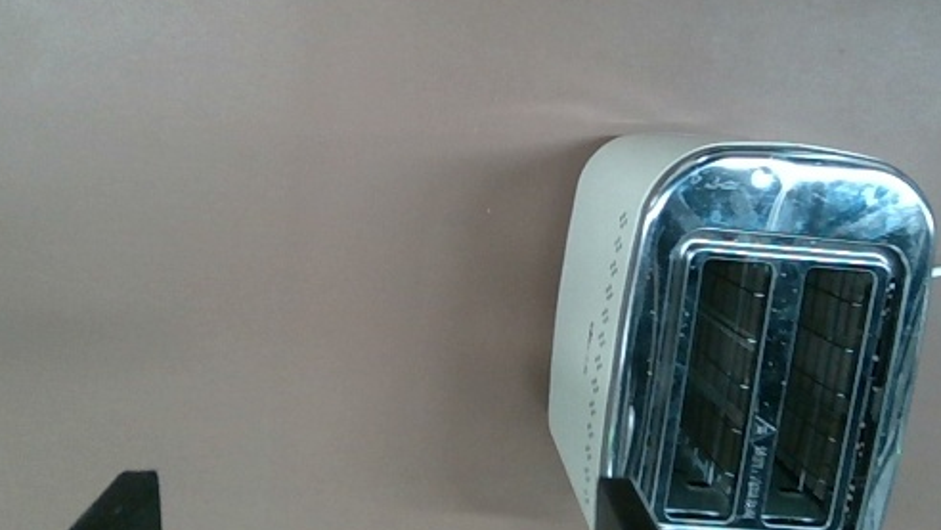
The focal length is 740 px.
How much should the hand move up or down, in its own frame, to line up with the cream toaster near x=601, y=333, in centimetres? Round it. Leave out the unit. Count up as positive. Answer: -3
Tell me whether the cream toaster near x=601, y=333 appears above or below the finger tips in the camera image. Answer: above
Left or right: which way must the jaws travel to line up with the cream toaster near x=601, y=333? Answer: right
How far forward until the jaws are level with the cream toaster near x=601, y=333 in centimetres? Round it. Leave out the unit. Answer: 24
